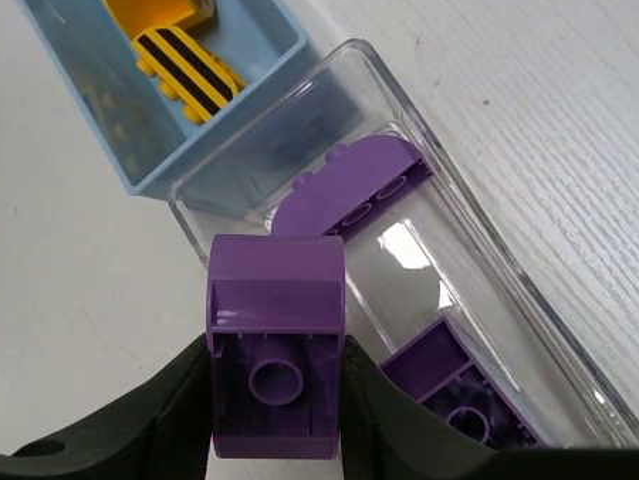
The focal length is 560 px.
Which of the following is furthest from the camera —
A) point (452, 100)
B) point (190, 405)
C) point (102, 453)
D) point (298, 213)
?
point (452, 100)

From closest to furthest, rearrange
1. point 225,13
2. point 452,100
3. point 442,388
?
point 442,388 < point 452,100 < point 225,13

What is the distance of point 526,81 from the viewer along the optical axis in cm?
21.4

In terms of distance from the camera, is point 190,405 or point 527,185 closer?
point 190,405

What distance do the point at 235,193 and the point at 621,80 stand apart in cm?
14.4

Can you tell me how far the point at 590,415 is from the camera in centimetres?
19.5

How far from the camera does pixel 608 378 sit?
195 millimetres

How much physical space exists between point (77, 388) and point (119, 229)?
82mm

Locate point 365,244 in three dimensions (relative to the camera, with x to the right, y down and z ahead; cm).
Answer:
(1.8, 0.2, 22.7)

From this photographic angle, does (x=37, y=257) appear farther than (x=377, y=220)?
Yes

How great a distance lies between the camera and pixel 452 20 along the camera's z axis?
22.5 cm

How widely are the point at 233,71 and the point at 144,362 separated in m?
0.137

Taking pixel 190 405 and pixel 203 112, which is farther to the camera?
pixel 203 112

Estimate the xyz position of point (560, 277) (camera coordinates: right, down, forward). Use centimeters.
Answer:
(8.7, 1.4, 20.3)

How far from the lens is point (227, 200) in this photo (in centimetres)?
21.1

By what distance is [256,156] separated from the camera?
0.642 feet

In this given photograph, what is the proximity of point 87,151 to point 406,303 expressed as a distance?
0.572ft

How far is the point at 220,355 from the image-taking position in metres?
0.129

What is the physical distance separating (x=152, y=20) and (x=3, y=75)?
0.123 metres

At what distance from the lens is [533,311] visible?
8.04 inches

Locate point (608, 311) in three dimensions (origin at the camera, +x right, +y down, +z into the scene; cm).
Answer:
(10.2, 2.6, 19.7)

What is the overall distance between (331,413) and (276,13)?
0.385ft

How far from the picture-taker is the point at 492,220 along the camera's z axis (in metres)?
0.213
